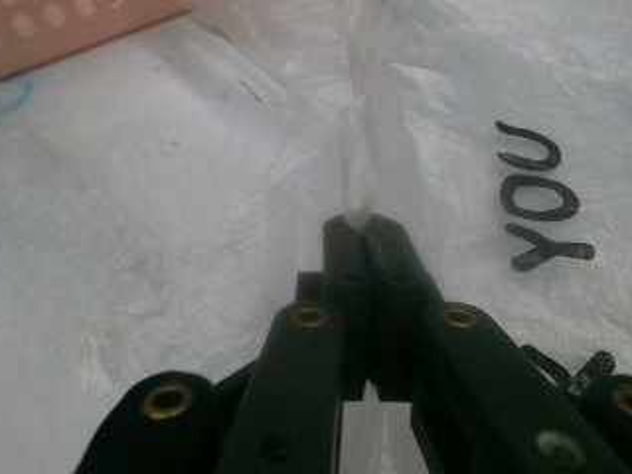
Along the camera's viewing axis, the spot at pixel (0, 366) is 131mm out.
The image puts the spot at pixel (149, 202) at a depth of 167mm.
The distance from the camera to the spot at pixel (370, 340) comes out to 82mm.
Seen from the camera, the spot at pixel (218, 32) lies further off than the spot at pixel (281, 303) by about 100mm.
